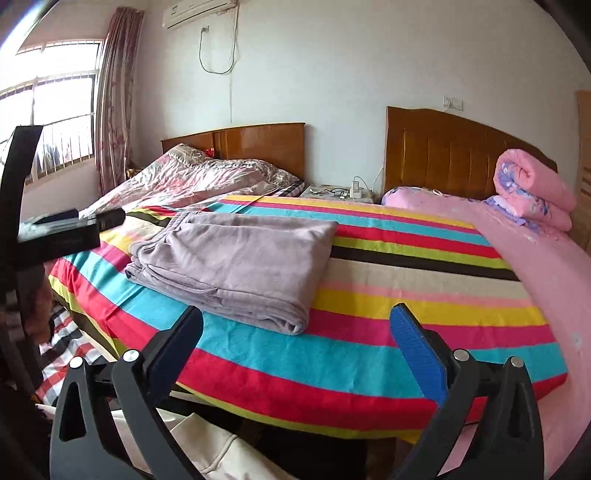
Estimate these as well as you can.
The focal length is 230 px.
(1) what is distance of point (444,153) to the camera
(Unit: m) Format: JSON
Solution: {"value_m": 1.26}
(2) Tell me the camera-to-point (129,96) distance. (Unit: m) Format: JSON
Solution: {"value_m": 1.60}
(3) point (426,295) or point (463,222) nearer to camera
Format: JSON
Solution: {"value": "point (426,295)"}
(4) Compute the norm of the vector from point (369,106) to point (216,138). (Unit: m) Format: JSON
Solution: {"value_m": 1.32}
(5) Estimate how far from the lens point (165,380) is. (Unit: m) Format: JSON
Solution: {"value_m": 0.06}
